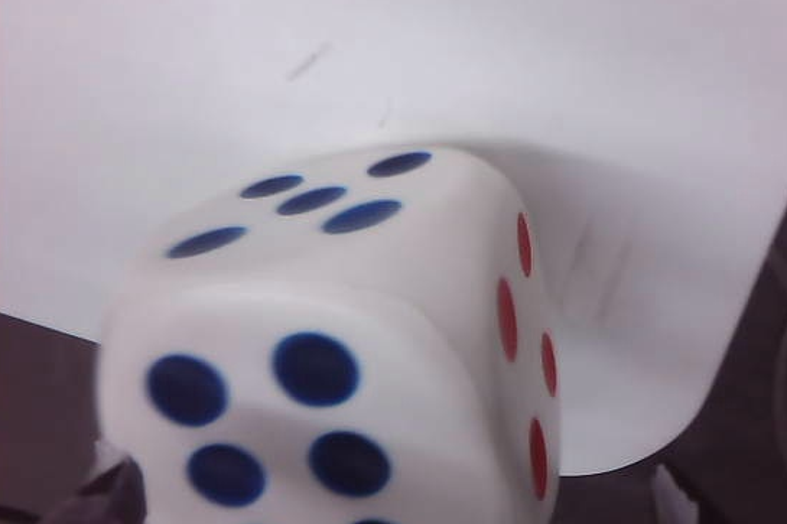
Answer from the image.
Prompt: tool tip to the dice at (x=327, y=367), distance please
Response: 0.020 meters

